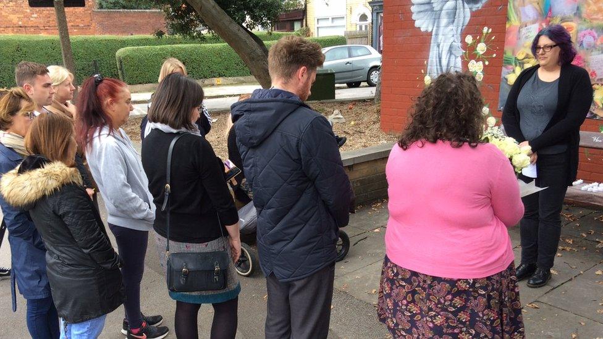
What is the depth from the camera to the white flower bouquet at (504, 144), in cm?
262.7
